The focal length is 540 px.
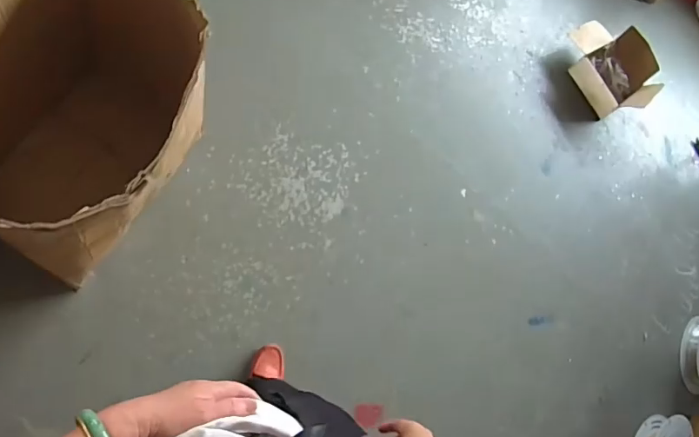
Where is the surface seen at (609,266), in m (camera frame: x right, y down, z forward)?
(0.943, 0.150, 1.737)

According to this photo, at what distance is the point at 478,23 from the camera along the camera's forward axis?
6.139 feet

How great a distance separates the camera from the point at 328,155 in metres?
1.564

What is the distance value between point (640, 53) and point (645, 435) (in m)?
1.414

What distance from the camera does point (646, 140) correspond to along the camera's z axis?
1950 mm

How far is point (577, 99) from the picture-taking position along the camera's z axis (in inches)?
74.68

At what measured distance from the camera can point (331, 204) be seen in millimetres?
1520

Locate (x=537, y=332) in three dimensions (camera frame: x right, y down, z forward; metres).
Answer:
(0.606, 0.336, 1.584)

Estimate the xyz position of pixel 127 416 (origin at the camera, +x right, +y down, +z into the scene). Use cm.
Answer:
(-18.4, 17.3, 40.9)

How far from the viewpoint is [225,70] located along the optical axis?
1560 millimetres

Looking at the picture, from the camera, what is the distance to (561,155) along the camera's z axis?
1.821 meters

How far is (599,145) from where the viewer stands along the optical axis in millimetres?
1876

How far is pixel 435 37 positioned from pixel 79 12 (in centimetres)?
120.5

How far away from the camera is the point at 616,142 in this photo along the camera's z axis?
1.926m
